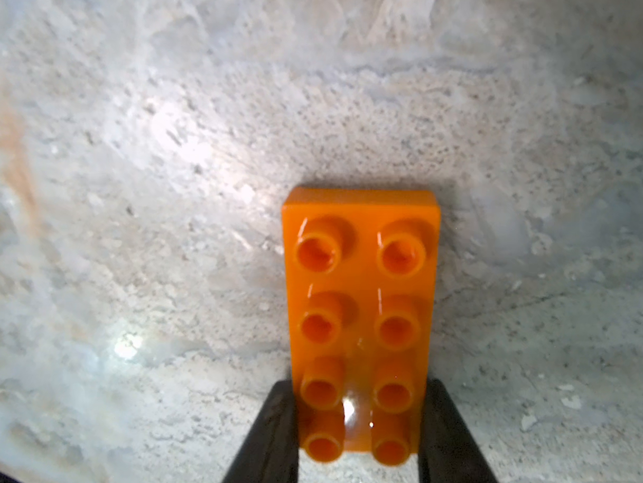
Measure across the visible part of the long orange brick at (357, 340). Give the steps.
Real size ~ 6.4 cm
Edge pixels: (355, 452), (361, 190)
Apparent size = sqrt((361 - 355)**2 + (452 - 190)**2) = 262 px
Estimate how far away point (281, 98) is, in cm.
7.3
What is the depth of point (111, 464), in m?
0.11
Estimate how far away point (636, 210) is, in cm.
8.0
